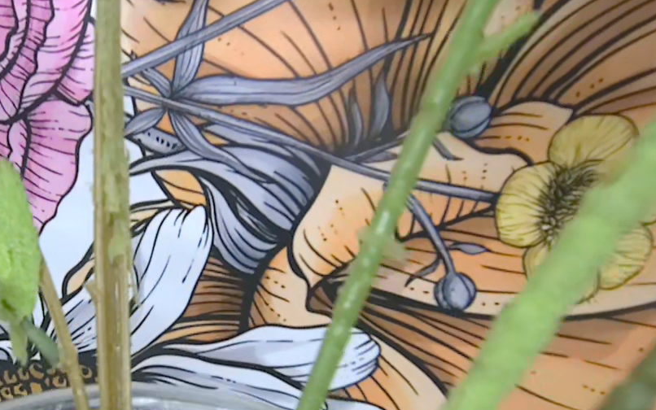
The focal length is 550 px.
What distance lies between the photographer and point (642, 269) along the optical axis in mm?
259

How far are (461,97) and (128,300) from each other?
0.514 feet

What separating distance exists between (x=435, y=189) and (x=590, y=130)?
2.14 inches

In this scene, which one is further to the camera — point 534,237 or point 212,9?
point 534,237

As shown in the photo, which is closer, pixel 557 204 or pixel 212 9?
pixel 212 9

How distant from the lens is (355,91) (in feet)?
0.79

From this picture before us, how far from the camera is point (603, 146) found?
0.828 ft

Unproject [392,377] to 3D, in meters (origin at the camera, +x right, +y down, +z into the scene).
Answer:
(0.027, 0.072, 0.256)

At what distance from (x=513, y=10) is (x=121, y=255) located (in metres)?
0.17

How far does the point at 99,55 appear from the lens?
0.23m

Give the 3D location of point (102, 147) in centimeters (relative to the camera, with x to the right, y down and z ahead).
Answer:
(-9.8, -2.5, 23.0)

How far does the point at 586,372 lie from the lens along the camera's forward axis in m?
0.26

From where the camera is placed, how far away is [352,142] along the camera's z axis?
0.24 meters

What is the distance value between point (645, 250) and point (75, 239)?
23.0 cm

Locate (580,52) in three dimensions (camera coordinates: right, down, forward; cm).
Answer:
(8.3, -4.7, 24.8)

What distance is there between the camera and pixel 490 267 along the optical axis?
0.833 feet

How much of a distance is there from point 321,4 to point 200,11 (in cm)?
4.7

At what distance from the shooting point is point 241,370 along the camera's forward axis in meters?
0.25

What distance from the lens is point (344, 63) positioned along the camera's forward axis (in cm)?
24.1

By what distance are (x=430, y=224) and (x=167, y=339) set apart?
122mm
